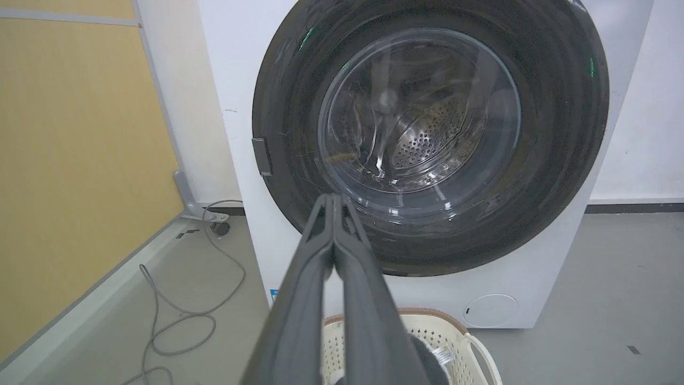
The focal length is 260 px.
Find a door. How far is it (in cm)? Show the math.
Pixel: (556, 159)
Edges: (254, 138), (602, 138)
Apparent span = 602 - 254 = 348 px
Physical span ≈ 48.9 cm
Distance from the camera = focal length × physical span / apparent span = 260 × 48.9 / 348 = 36.5 cm
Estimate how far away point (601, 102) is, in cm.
31.2
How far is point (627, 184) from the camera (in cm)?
92.0
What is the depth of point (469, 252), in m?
0.442
